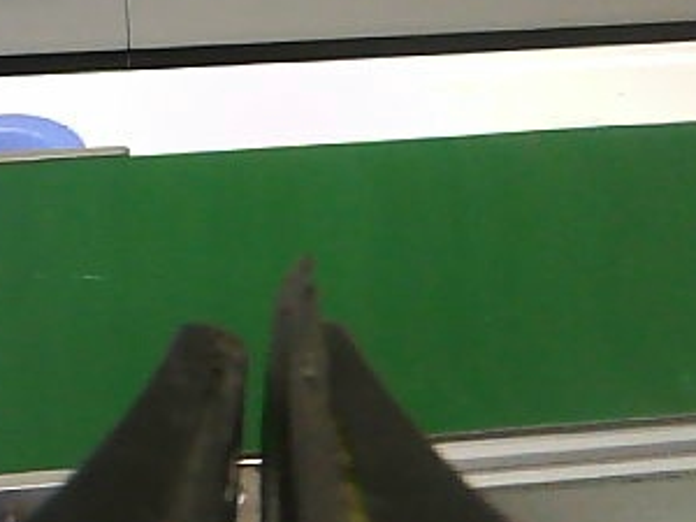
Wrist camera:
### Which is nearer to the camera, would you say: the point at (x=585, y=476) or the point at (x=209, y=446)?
The point at (x=209, y=446), it seems.

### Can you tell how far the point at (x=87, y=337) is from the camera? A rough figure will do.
Close to 14in.

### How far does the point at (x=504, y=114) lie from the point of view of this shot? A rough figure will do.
Looks like 23in.

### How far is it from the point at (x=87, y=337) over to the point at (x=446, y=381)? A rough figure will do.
approx 4in

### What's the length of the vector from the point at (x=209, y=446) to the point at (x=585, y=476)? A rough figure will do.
Roughly 11in.

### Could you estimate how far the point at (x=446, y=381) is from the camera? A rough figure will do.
Somewhere near 14in.

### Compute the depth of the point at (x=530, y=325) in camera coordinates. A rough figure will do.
It's 15in away.

